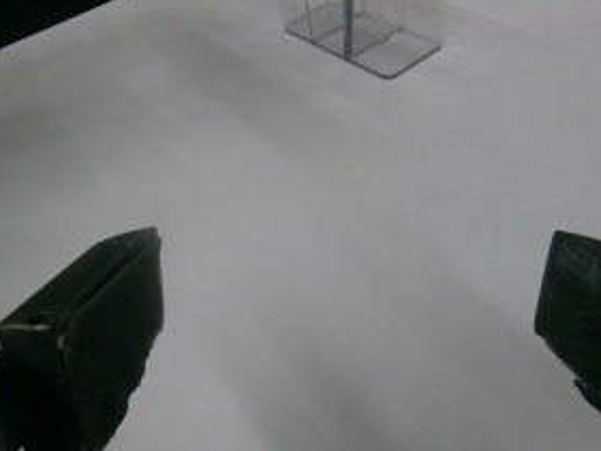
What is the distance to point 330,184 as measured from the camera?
0.271m

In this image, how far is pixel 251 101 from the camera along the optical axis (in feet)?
1.102

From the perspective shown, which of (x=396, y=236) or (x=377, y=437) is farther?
(x=396, y=236)

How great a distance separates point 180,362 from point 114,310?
0.152m

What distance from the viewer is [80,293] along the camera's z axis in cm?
6.8

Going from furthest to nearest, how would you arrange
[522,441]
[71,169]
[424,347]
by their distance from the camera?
[71,169] → [424,347] → [522,441]

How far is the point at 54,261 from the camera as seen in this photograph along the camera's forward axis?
0.267 metres

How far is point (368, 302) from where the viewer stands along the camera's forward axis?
218mm

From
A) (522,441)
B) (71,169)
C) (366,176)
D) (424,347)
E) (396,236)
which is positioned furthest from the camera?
(71,169)

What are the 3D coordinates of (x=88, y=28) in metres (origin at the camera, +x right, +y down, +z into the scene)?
(-0.209, -0.194, 0.460)

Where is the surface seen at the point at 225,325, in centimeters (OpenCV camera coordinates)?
(-3.6, 4.8, 22.2)

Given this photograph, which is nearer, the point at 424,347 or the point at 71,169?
the point at 424,347

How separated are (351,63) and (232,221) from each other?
0.535 feet

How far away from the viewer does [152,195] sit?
289 millimetres

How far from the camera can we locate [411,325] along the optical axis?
20.7cm

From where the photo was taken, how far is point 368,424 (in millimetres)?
183

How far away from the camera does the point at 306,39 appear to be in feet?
1.234

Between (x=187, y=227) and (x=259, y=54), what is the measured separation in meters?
0.180

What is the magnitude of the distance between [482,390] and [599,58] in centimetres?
24.9

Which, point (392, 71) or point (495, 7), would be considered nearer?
point (392, 71)

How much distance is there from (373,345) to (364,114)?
0.534 ft

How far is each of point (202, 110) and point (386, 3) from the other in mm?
149

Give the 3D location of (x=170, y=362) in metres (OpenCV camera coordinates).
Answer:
(-0.060, 0.063, 0.214)
